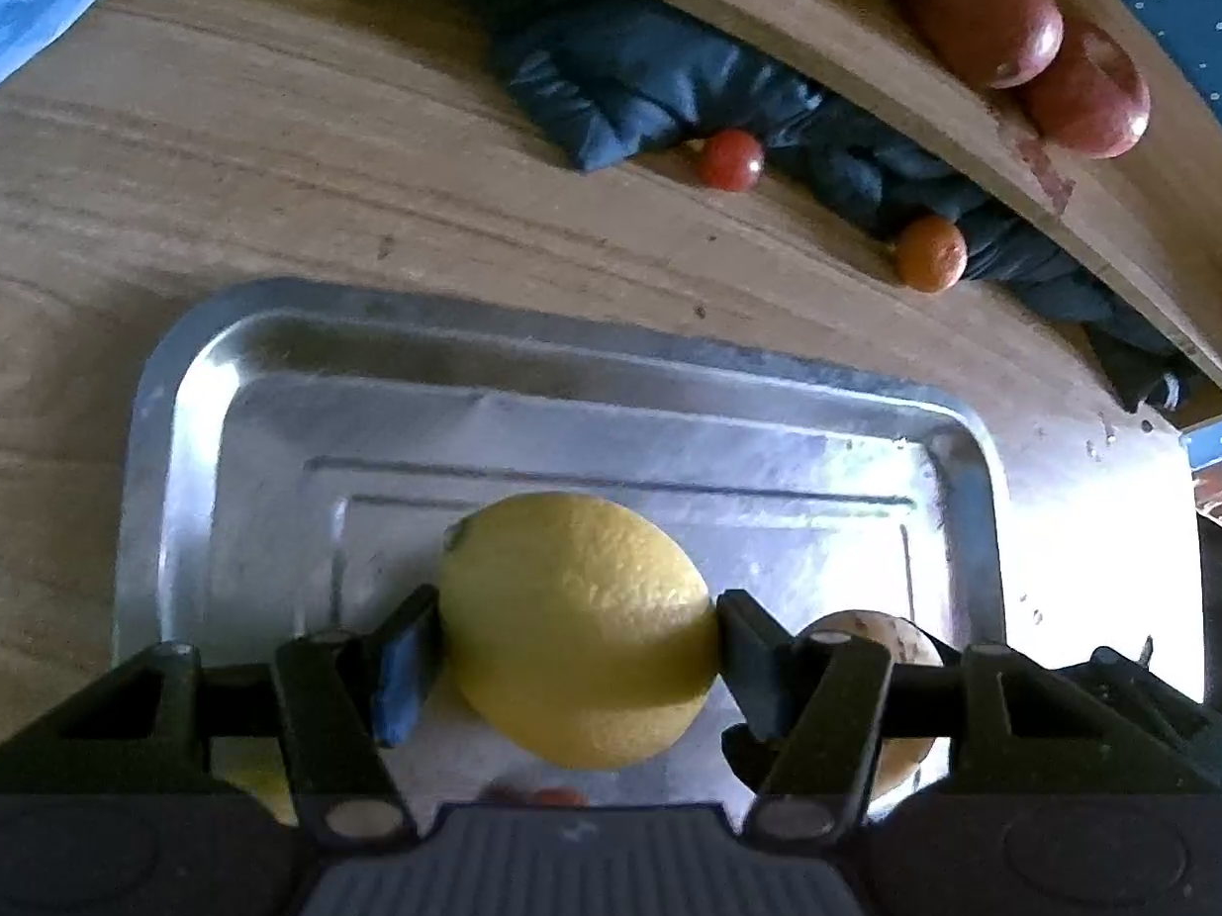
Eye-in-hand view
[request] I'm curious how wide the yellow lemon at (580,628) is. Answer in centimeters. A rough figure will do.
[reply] roughly 5 centimeters
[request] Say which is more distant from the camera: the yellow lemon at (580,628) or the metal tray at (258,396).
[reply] the metal tray
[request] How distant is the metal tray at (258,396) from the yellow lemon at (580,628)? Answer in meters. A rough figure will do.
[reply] roughly 0.11 meters
